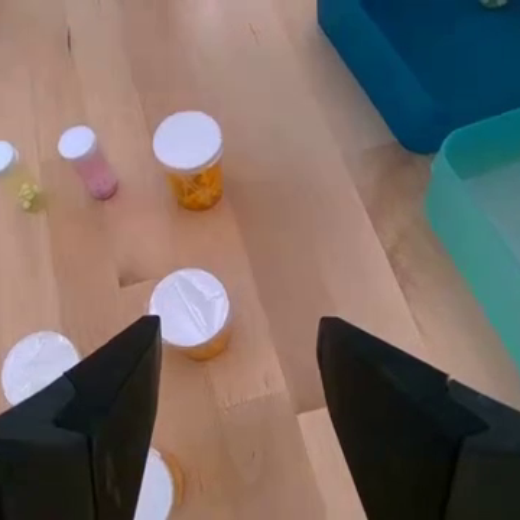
In the gripper's frame, where vertically is the white cap at (x=42, y=356) compared with the gripper's line of pointing? In inches, please. Tell me briefly.
Nudge it 3.4 in down.
how should the end effector move to reach the bottle at (x=77, y=145), relative to itself
In inches, please. Tell me briefly.
Travel 3.7 in left, 0.7 in up and 9.0 in forward.
you're the gripper. is the blue bin at (x=452, y=59) less than 31 in from your fingertips?
yes
Must the jaws be moved left so they line up with the white cap at (x=42, y=356)?
yes
